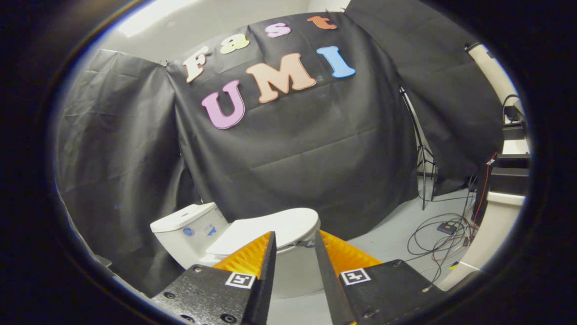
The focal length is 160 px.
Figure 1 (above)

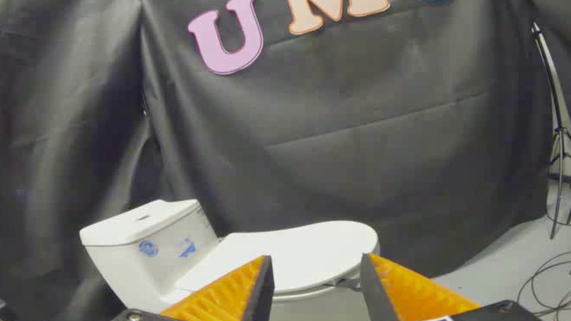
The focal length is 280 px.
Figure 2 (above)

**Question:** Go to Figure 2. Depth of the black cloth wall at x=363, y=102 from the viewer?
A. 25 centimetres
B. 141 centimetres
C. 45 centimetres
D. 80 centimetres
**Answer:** D. 80 centimetres

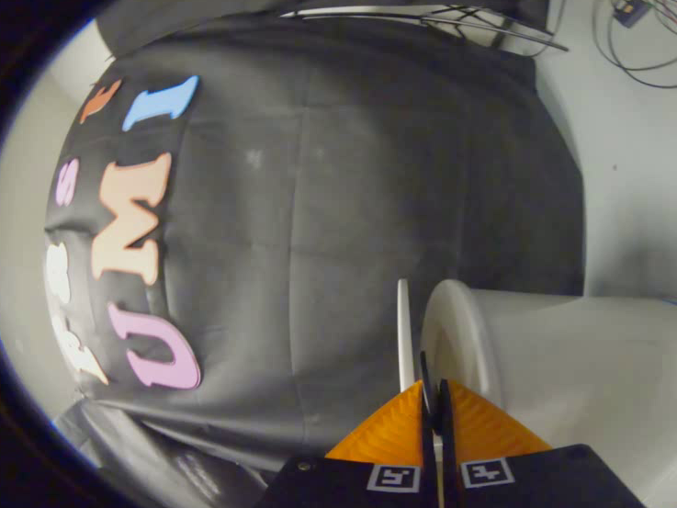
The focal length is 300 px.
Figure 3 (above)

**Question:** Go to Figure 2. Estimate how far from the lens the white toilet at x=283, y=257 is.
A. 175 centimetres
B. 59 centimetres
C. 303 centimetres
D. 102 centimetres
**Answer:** B. 59 centimetres

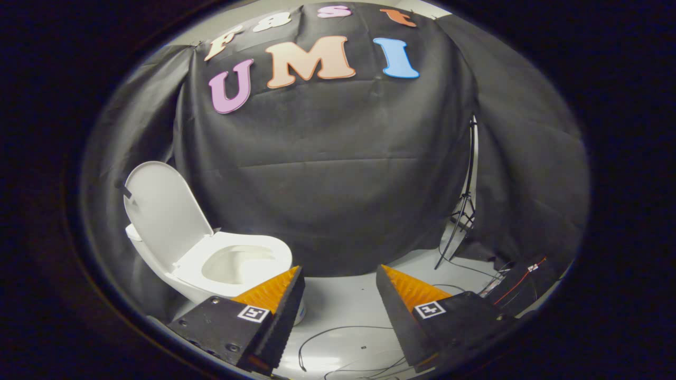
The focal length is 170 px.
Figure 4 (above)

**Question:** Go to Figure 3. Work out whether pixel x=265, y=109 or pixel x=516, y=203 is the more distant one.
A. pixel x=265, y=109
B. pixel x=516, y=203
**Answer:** A. pixel x=265, y=109

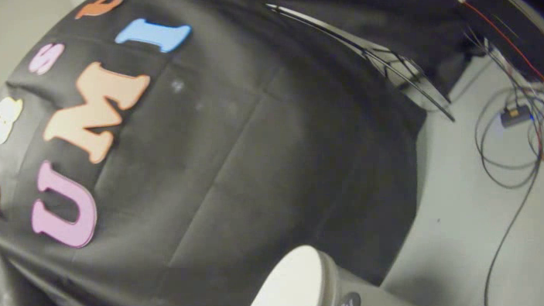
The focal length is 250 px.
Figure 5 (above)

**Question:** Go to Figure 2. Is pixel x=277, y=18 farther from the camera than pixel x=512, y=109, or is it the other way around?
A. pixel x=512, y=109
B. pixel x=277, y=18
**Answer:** B. pixel x=277, y=18

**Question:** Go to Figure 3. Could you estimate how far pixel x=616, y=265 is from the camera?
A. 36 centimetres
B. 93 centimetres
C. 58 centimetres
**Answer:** A. 36 centimetres

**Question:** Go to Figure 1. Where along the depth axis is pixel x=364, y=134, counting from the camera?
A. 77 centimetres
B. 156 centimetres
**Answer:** A. 77 centimetres

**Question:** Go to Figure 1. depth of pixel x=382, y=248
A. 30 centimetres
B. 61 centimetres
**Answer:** B. 61 centimetres

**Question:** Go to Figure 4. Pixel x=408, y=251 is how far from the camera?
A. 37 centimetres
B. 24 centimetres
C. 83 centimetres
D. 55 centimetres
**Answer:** C. 83 centimetres

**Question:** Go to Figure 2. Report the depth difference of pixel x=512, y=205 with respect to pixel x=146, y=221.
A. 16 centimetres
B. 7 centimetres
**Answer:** A. 16 centimetres

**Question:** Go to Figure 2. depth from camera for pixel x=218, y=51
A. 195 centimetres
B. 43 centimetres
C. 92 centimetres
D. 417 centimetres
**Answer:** C. 92 centimetres

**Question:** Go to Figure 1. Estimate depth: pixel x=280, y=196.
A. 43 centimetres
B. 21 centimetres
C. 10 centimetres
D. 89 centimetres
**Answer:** D. 89 centimetres

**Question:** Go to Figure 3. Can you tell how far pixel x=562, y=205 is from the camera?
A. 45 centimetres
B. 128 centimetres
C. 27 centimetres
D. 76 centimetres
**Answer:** A. 45 centimetres

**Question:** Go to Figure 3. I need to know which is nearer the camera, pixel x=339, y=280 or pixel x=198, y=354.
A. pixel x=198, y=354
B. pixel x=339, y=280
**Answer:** B. pixel x=339, y=280

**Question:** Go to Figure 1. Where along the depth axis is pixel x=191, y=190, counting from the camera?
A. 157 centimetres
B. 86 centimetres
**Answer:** B. 86 centimetres

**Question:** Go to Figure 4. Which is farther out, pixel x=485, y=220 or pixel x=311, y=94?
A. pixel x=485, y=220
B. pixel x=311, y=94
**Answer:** A. pixel x=485, y=220

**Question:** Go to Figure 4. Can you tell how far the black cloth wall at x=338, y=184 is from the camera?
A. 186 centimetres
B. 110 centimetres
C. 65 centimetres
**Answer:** C. 65 centimetres

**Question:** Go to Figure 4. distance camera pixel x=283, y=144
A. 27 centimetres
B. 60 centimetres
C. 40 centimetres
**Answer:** B. 60 centimetres

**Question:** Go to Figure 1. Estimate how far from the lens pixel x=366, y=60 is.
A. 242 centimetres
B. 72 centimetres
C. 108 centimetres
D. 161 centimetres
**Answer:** B. 72 centimetres

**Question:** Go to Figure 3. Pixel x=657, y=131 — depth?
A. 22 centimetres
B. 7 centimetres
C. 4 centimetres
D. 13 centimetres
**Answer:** A. 22 centimetres

